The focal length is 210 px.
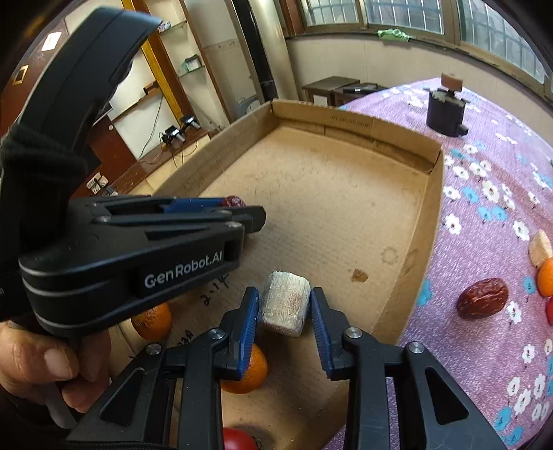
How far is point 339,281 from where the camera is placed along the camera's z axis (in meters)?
0.134

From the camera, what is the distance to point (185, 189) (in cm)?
19.0

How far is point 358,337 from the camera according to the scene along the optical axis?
2.88 inches

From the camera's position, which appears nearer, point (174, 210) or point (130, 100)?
point (174, 210)

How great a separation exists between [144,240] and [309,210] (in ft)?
0.434

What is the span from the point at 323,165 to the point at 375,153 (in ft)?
0.199

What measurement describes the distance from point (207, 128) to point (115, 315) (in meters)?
2.086

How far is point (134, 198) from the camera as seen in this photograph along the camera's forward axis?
10.9cm

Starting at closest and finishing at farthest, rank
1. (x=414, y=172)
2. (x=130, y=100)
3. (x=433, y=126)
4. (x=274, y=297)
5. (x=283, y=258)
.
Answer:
1. (x=274, y=297)
2. (x=283, y=258)
3. (x=414, y=172)
4. (x=433, y=126)
5. (x=130, y=100)

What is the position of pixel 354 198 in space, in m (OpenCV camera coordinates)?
(0.060, -0.033, 0.168)

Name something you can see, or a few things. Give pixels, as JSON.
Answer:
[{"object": "purple flowered cloth", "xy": [484, 346]}, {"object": "tomato", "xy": [238, 439]}]

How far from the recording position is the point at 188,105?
4.638 ft

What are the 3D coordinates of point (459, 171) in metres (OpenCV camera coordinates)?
(0.198, -0.075, 0.167)

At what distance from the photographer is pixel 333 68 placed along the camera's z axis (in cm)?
123.1

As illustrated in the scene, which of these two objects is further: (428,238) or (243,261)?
(243,261)

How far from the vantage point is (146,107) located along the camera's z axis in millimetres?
1268

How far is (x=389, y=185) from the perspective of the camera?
0.559 ft

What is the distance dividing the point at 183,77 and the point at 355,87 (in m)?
1.346
